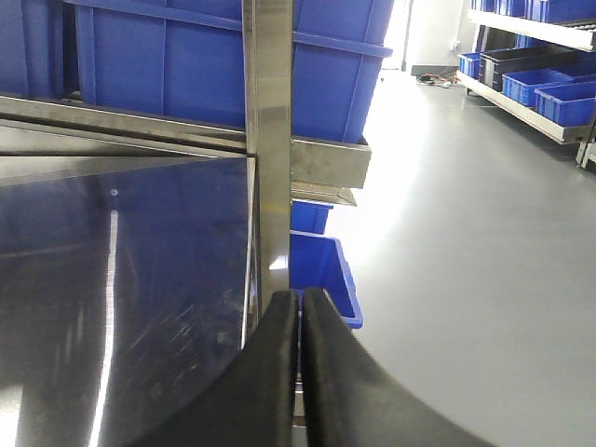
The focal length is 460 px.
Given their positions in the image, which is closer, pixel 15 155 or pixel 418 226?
pixel 15 155

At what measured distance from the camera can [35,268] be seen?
39.7 centimetres

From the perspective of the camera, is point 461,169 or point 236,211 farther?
point 461,169

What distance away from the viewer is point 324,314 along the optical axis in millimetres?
101

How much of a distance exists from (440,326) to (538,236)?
2.901 ft

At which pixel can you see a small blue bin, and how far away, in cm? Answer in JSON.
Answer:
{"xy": [326, 269], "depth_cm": 128.8}

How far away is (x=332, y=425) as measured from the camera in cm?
6.3

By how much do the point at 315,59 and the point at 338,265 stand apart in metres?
0.62

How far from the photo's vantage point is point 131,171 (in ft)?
1.97

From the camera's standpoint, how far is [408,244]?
79.95 inches

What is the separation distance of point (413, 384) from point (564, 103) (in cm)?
227.8

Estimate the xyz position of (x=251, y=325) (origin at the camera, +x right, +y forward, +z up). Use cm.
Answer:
(-3.7, 36.8, -9.3)

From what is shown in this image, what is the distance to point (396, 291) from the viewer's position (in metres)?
1.72

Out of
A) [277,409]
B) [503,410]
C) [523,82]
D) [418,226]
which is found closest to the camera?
[277,409]

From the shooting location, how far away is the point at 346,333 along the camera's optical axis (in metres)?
0.09

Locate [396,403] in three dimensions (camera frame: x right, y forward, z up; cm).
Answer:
(1.5, 6.9, -2.9)

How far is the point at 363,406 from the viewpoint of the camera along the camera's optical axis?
0.07m

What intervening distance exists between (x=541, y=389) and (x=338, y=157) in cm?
103.2
